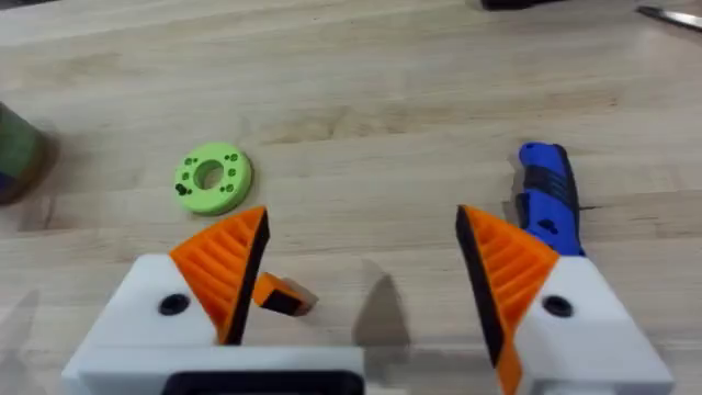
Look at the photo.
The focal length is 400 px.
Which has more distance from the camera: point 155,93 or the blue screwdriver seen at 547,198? point 155,93
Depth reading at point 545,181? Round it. about 37 cm
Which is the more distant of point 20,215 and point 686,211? point 20,215
